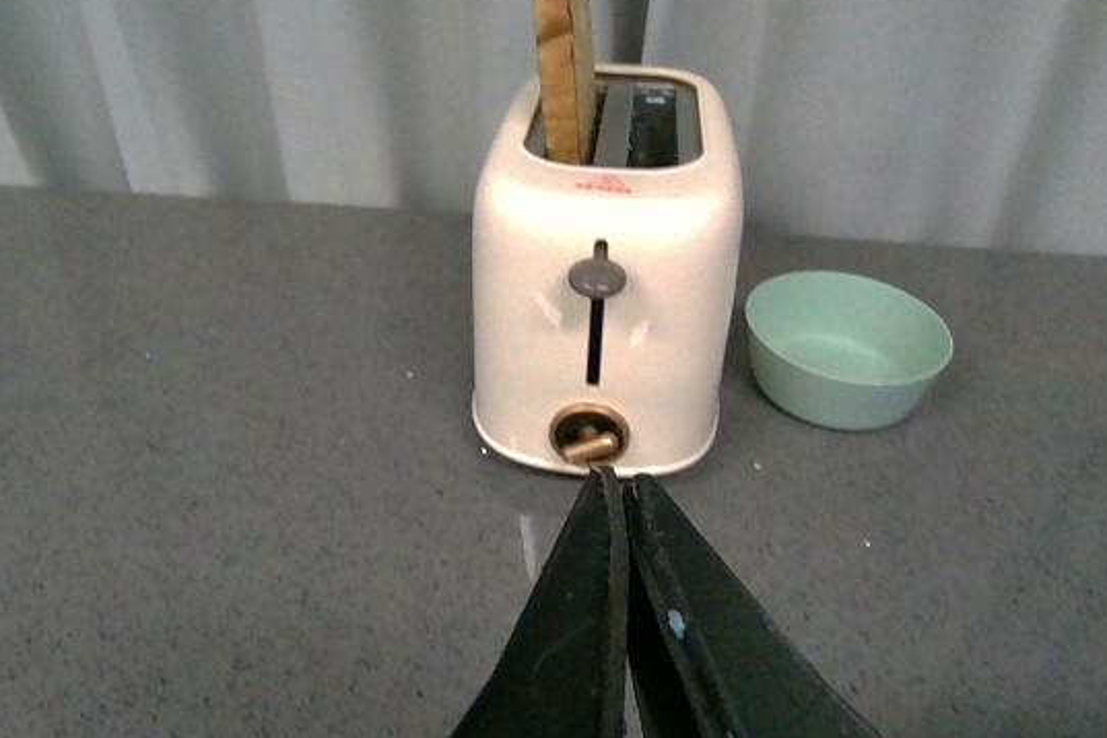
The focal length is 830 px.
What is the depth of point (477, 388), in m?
0.426
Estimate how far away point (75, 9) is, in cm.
64.9
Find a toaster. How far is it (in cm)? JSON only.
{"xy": [605, 258], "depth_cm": 33.6}
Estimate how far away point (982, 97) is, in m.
0.602
